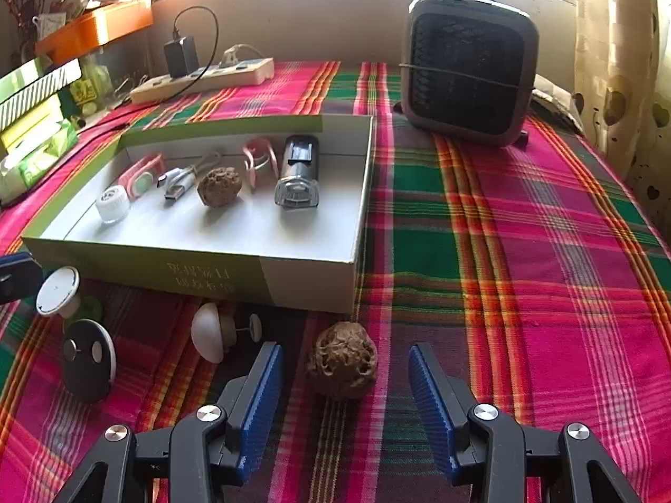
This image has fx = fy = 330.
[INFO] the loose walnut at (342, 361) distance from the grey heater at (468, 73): 24.1 cm
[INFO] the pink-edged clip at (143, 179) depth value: 21.9 cm
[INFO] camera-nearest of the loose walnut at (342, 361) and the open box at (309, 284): The loose walnut
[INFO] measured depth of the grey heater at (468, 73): 21.6 cm
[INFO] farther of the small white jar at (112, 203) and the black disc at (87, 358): The small white jar
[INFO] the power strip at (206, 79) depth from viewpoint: 39.6 cm
